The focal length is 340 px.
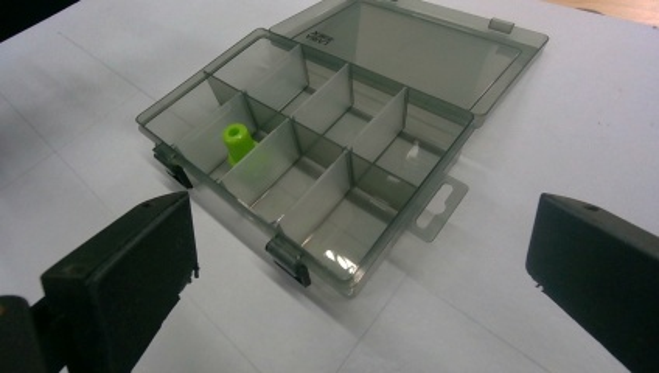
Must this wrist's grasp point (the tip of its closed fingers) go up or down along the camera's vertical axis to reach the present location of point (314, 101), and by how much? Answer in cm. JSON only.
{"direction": "up", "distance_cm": 6.5}

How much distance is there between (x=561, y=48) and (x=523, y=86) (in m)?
0.059

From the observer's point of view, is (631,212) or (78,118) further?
(78,118)

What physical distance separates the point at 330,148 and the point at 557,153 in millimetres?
157

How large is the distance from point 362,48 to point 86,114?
10.69 inches

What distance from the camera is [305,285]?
19.2 cm

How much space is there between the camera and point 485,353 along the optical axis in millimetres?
172

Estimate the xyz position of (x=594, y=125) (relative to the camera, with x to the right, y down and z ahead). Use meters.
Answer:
(0.189, -0.043, 0.238)

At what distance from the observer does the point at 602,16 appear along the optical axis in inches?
11.79

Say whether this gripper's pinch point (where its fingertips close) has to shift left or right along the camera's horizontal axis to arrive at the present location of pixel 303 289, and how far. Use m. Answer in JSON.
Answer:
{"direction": "left", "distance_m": 0.024}

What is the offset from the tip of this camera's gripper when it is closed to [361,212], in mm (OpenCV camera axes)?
(13, 11, 111)

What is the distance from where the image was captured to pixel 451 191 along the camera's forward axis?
0.607 ft

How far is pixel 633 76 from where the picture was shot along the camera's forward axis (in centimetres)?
25.7

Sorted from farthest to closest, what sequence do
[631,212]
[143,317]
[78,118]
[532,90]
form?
1. [78,118]
2. [532,90]
3. [631,212]
4. [143,317]

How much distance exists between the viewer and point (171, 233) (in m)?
0.077

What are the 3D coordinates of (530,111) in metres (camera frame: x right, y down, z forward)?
(0.152, -0.056, 0.253)

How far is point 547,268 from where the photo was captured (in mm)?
84

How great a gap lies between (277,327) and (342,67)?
18.5cm

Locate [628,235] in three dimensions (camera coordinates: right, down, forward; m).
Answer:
(0.060, 0.010, 0.067)

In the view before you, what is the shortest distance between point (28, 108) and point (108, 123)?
0.104 meters

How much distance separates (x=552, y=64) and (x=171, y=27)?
0.391m

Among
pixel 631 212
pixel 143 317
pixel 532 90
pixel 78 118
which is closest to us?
pixel 143 317

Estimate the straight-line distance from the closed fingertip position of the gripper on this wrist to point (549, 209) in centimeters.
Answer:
5.4

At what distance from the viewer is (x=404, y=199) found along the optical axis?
197 mm

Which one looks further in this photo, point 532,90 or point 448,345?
point 532,90

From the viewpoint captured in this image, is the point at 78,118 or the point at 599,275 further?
the point at 78,118

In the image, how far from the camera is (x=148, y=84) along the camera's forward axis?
0.334m
